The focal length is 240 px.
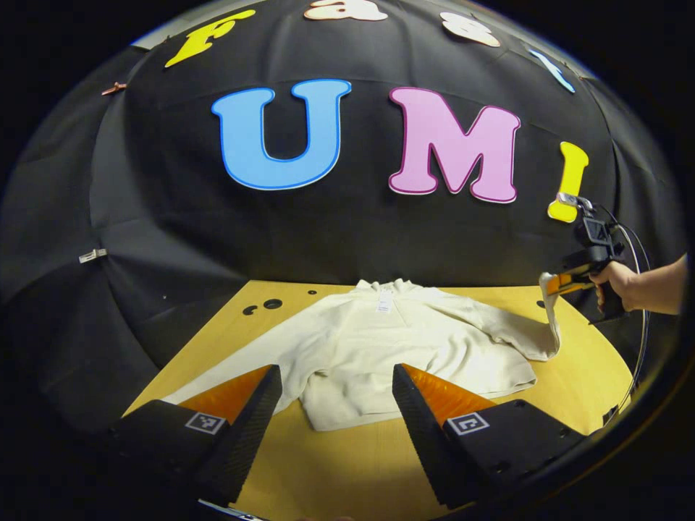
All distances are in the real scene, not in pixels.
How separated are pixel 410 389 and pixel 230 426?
3.70 inches

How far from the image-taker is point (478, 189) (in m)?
0.47

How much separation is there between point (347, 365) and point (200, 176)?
621 mm

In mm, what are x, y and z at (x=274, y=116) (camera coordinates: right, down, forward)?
(-162, -380, 418)

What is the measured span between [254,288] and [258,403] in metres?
0.61

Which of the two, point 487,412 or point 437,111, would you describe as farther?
point 437,111

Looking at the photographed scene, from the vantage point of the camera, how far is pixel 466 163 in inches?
17.55

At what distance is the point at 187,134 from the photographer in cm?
41.8

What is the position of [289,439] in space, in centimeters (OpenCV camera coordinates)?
(-8.0, 28.9, 22.7)

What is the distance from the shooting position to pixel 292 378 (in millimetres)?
338

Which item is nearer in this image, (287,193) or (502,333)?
(502,333)

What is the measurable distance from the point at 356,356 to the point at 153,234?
0.69m

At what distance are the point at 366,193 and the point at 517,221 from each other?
424 millimetres

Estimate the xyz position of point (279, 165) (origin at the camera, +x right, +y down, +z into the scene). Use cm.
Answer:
(-15.6, -25.2, 48.1)

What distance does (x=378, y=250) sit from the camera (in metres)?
0.62

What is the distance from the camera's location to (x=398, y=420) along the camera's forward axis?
265 millimetres

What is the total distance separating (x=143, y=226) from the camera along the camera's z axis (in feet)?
1.62

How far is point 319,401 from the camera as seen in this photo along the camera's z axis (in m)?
0.30

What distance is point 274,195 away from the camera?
21.01 inches

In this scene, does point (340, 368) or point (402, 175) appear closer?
point (340, 368)

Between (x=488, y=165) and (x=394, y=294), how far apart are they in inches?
18.18
